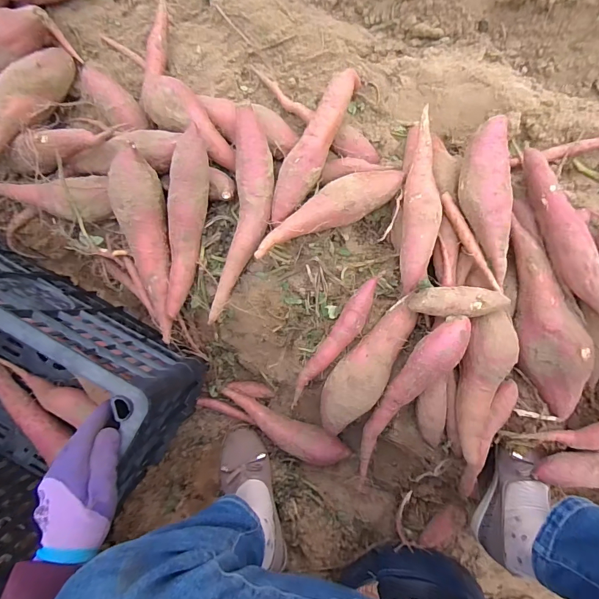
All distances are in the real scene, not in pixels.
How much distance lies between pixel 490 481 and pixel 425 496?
10.2 centimetres

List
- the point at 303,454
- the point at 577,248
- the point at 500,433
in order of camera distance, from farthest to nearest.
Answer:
the point at 303,454 → the point at 500,433 → the point at 577,248

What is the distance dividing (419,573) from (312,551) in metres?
0.176

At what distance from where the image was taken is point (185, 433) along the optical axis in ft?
2.252

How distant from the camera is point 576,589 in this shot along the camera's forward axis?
395 millimetres

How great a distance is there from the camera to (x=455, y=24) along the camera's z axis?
1.980ft

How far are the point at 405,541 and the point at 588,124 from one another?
648 millimetres

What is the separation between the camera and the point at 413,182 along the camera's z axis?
490 mm

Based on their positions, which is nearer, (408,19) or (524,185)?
(524,185)

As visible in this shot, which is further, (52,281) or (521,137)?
(52,281)

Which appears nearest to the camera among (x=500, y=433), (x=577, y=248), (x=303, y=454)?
(x=577, y=248)

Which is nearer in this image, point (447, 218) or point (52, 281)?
point (447, 218)

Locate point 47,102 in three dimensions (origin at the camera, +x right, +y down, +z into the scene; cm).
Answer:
(-37.6, -29.4, 58.9)

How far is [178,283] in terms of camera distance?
54.0 cm

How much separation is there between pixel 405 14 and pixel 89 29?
50.3 centimetres

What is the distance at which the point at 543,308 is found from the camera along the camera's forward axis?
0.485 m

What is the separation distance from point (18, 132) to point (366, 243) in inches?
20.82

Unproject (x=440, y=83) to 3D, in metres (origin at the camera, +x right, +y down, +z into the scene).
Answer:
(0.201, -0.307, 0.564)

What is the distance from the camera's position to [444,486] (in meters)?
0.578

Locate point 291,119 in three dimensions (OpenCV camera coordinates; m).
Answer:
(-0.011, -0.258, 0.568)

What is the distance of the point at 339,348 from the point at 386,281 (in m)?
0.110

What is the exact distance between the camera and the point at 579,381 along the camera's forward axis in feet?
1.556

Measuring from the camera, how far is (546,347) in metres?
0.478
